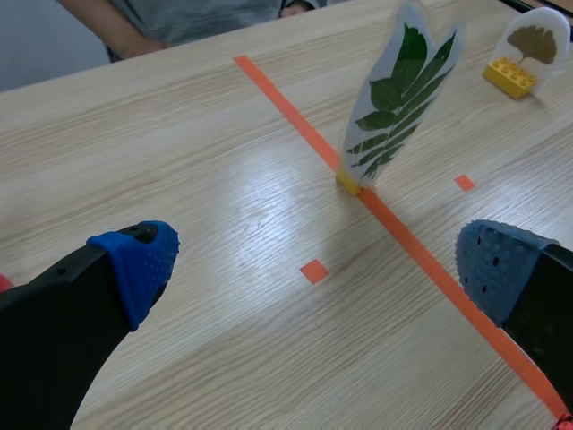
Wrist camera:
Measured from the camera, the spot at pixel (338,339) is 29.6 cm away.
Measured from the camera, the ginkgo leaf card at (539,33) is 44.7 cm away.
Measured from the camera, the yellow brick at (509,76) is 48.0 cm away.
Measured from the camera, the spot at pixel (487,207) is 38.3 cm away.
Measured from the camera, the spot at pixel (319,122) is 42.9 cm away.
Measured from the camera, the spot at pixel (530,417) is 27.7 cm away.
